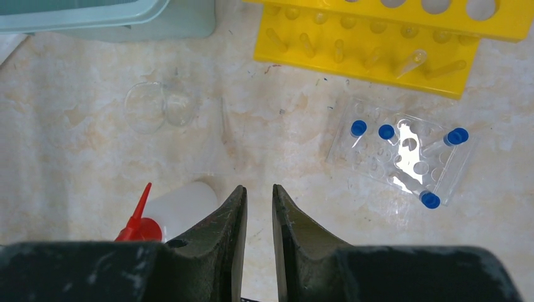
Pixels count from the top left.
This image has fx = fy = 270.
camera-frame move from the yellow holed rack at column 317, row 25 to the blue-capped test tube at column 456, row 136: 0.101 meters right, 0.129 meters down and 0.079 meters back
Shifting the pale teal plastic bin at column 104, row 20 onto where the blue-capped test tube at column 456, row 136 is means going, along the camera's axes, 0.290 meters right, 0.094 meters down and 0.005 meters forward.
